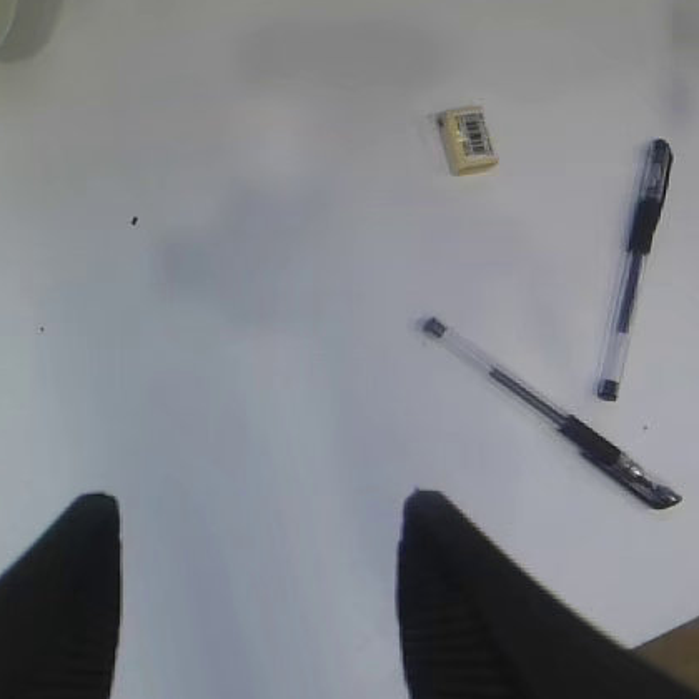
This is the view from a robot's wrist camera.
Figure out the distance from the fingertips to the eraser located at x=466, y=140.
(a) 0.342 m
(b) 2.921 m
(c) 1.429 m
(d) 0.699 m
(a)

